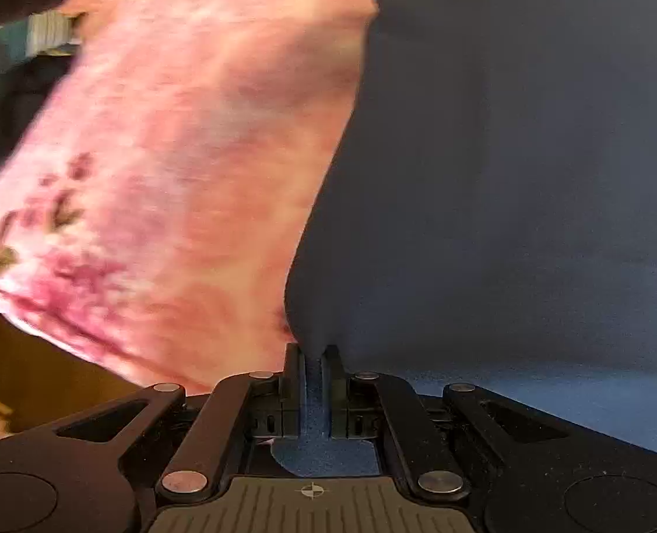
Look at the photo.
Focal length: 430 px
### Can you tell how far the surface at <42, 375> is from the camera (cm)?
118.9 cm.

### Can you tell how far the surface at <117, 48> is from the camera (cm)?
59.5 cm.

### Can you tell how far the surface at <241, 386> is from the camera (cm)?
9.3 cm.

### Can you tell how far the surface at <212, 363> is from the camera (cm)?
32.9 cm.

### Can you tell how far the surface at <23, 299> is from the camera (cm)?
46.9 cm.

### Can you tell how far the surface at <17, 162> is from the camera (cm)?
59.2 cm.

